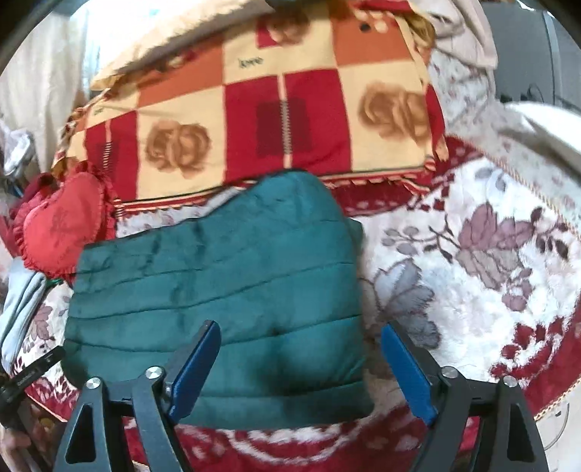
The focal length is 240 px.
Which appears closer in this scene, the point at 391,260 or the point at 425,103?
the point at 391,260

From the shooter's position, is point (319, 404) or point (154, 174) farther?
point (154, 174)

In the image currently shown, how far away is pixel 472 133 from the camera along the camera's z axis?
371 millimetres

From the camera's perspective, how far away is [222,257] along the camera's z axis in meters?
0.230

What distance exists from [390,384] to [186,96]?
2.222 feet

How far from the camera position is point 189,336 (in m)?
0.182

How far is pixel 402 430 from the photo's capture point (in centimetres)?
13.5

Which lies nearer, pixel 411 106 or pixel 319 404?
pixel 319 404

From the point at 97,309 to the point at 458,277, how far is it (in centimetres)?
48.0

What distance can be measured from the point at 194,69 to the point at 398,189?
1.851 ft

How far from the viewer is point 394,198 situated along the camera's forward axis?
0.429 meters

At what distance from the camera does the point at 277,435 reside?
16.0 cm

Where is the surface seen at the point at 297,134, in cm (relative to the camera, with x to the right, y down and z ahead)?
(1.3, -22.3, 48.3)

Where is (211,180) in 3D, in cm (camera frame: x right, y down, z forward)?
(-18.1, -13.0, 50.9)

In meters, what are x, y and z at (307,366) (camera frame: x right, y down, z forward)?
(0.012, 0.091, 0.147)

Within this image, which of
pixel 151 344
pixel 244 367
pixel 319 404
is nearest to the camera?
pixel 319 404

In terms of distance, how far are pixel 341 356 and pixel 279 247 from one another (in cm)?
10.6

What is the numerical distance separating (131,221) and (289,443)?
2.148 feet

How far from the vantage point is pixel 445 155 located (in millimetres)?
370

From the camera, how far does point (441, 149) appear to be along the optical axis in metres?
0.380

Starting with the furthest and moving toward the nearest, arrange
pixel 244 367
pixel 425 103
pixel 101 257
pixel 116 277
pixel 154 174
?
pixel 154 174 > pixel 425 103 > pixel 101 257 > pixel 116 277 > pixel 244 367

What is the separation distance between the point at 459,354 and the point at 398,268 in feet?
0.438

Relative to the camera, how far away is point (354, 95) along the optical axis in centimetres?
44.9
